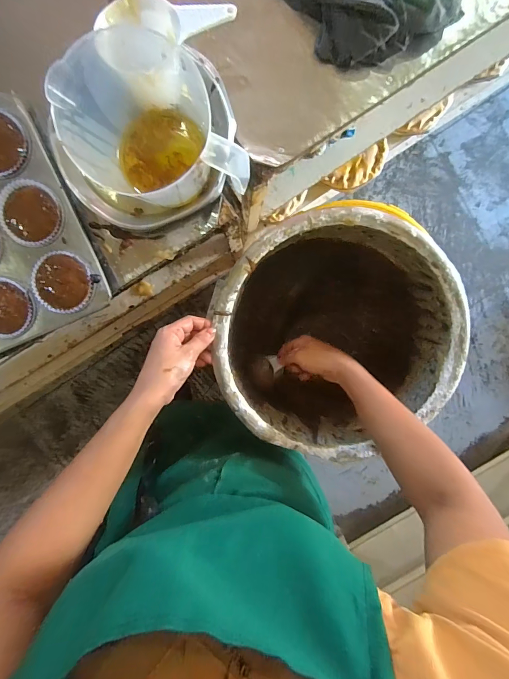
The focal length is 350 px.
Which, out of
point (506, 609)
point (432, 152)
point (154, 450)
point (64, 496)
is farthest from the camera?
point (432, 152)

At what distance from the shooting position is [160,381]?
406mm

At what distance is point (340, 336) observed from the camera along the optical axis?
765 mm

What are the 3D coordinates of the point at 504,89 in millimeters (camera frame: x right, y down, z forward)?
(896, -894, 1256)

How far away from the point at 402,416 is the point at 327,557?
241mm

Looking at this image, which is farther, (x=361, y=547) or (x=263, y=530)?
(x=361, y=547)

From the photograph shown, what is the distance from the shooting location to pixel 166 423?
605 millimetres

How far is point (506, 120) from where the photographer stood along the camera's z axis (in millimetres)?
1274

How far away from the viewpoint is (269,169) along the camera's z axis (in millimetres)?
423

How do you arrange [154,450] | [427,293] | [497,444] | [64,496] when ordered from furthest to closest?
[497,444] → [154,450] → [427,293] → [64,496]

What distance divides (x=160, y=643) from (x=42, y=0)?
2.135 feet

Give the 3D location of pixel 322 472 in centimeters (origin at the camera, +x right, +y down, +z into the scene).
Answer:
(27.6, 54.1, 142.7)

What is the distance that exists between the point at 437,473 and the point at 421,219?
117.5 centimetres

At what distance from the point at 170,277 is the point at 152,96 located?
359 mm

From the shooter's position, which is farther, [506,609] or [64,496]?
[64,496]

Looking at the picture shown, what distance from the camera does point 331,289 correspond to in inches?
29.52

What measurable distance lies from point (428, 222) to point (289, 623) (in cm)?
141.8

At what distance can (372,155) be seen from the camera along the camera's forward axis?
2.917ft

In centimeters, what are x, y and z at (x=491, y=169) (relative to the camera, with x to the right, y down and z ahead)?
(86.6, -62.3, 128.3)

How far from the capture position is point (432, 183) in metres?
1.27

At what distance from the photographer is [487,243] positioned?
132.6 centimetres

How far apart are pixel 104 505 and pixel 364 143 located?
72.3 centimetres

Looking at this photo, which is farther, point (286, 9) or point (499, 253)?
point (499, 253)
